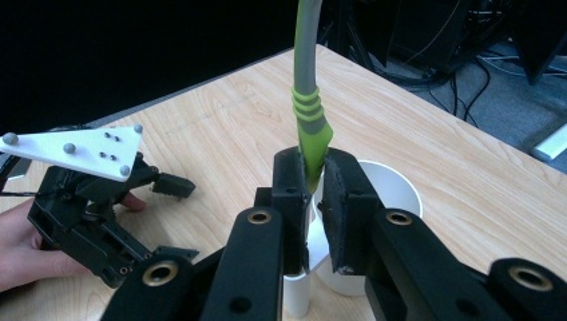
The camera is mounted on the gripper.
distance from the toothbrush at (308, 114) to the spot at pixel (54, 63) in m? Answer: 0.870
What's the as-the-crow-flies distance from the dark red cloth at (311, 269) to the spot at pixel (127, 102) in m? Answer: Not in frame.
From this vantage point, how far off is the round white cup at (391, 191) in m? Answer: 0.228
how far away is the spot at pixel (15, 19) from the camera in this shot
(in m) Answer: 0.636
Compute the norm of the vector from the spot at pixel (32, 186) to the spot at pixel (36, 221). (in m) Answer: 0.189
